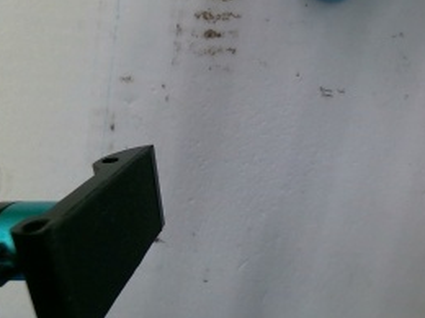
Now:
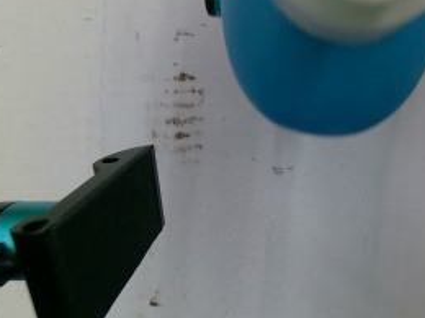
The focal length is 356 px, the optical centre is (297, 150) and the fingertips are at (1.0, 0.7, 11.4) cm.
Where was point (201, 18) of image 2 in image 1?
out of view
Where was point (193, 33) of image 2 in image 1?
out of view
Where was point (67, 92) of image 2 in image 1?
out of view
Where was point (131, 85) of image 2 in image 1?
out of view
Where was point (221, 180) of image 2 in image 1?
[254, 95]
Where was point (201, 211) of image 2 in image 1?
[226, 131]
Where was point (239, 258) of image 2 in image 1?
[265, 196]
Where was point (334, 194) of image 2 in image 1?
[391, 131]
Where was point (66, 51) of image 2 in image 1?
out of view
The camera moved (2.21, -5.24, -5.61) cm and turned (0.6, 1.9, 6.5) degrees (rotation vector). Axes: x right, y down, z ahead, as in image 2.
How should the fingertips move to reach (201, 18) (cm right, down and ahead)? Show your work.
In image 1: out of view, so can't triangulate
Depth ≈ 27.6 cm
Right of the camera = (x − centre x) × depth / focal length = (201 − 297) × 27.6 / 356 = -7.4 cm
Down from the camera = (y − centre y) × depth / focal length = (18 − 150) × 27.6 / 356 = -10.2 cm
From the fingertips = (right, down, depth) − fingertips = (-7.4, -10.2, 27.6) − (1.0, 0.7, 11.4) = (-8.4, -10.9, 16.2) cm
Between the fingers? no
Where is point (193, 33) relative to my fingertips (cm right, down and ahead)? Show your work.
In image 1: out of view, so can't triangulate
Depth ≈ 27.6 cm
Right of the camera = (x − centre x) × depth / focal length = (193 − 297) × 27.6 / 356 = -8.1 cm
Down from the camera = (y − centre y) × depth / focal length = (33 − 150) × 27.6 / 356 = -9.1 cm
From the fingertips = (right, down, depth) − fingertips = (-8.1, -9.1, 27.6) − (1.0, 0.7, 11.4) = (-9.1, -9.8, 16.2) cm
Between the fingers? no
